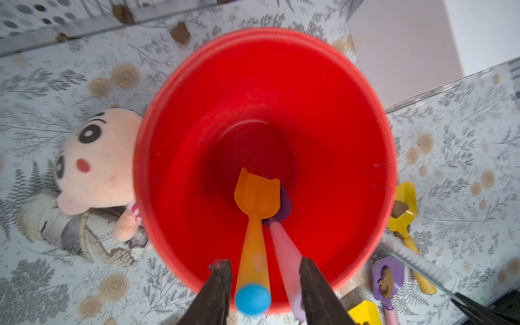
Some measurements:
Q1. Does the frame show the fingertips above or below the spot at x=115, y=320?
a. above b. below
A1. a

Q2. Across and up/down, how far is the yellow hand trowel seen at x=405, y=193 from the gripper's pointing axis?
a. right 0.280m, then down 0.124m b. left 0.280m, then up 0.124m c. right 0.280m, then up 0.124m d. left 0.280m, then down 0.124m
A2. a

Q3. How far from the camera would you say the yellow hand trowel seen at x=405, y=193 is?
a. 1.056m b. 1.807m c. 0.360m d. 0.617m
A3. c

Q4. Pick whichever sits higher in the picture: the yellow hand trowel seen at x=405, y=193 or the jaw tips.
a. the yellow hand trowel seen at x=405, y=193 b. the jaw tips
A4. a

